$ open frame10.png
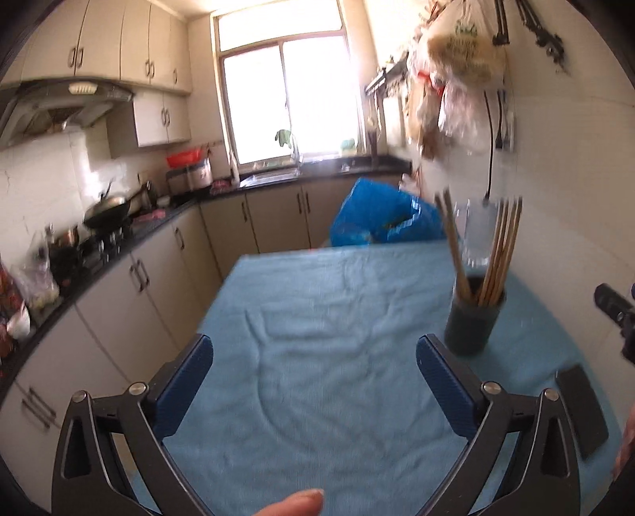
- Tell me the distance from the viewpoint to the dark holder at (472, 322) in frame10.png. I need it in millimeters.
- 263 mm
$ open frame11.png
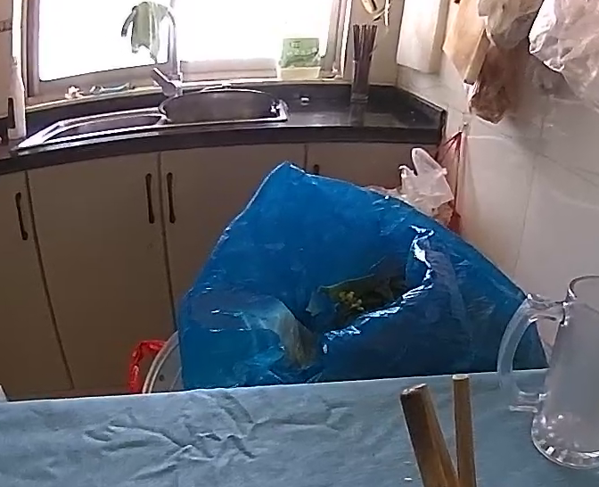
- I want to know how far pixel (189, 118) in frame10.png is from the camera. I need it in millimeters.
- 1644 mm
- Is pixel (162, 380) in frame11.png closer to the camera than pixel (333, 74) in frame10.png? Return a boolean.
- true
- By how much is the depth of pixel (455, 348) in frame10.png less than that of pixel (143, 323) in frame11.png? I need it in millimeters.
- 1192 mm
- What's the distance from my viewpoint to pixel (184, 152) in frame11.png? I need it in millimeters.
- 1334 mm
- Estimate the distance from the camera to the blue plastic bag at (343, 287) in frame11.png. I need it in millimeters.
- 779 mm
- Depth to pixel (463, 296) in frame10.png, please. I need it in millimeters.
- 292 mm
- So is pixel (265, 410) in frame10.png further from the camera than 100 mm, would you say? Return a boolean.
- true
